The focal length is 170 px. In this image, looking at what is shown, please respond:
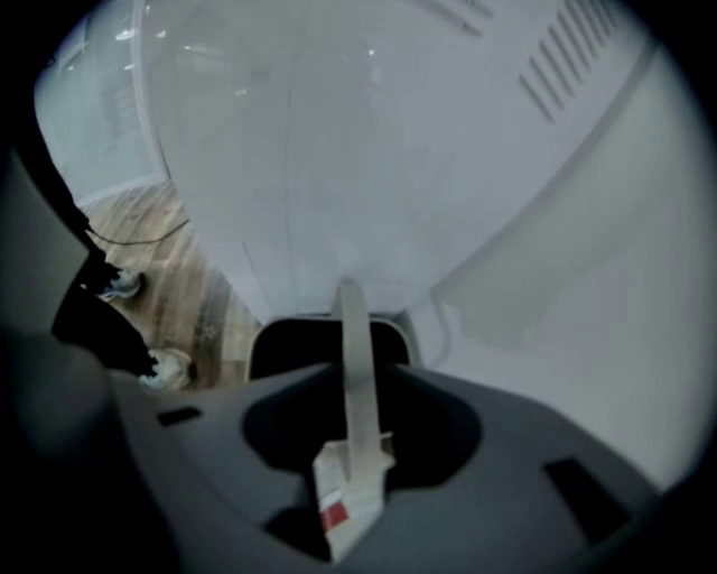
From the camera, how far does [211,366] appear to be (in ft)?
1.083

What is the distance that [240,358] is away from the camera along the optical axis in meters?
0.368

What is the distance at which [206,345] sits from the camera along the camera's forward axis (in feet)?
1.139

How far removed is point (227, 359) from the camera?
0.355 m

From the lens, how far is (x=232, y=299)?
426mm

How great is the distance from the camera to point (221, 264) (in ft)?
0.415

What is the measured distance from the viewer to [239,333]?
0.395 metres

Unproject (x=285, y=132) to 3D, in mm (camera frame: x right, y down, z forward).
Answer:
(-34, -69, 58)

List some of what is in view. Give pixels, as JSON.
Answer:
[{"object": "container", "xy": [280, 342]}]

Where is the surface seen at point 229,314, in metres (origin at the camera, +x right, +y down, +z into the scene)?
(-0.372, 0.086, 0.406)

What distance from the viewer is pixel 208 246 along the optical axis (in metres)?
0.106
